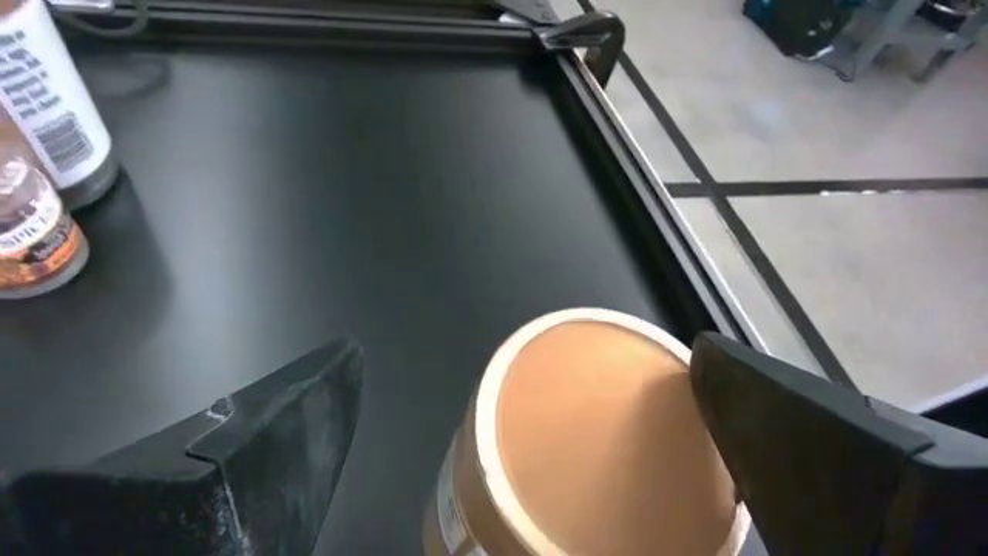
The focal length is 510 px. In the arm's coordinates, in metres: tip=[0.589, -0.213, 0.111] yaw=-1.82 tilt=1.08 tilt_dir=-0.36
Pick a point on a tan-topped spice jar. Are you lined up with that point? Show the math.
Tan-topped spice jar: pixel (601, 425)
Spot straight below the gripper: (538, 359)
Error right in the picture ≈ 0.012 m
Error up in the picture ≈ -0.015 m
Picture right, in the arm's axes = (cos(yaw), sin(yaw)) = (cos(-1.82), sin(-1.82)) = (-0.247, -0.969)
Picture up, in the arm's axes = (-sin(yaw), cos(yaw)) = (0.969, -0.247)
Move = error right × picture right + error up × picture up = 0.012 × (-0.247, -0.969) + (-0.015) × (0.969, -0.247) = (-0.017, -0.008) m
Target = tip + move = (0.589, -0.213) + (-0.017, -0.008) = (0.572, -0.221) m
Length of the move = √((-0.017)² + (-0.008)²) = 0.019 m
Lined up (within 0.02 m)? 0.019 < 0.02, so yes
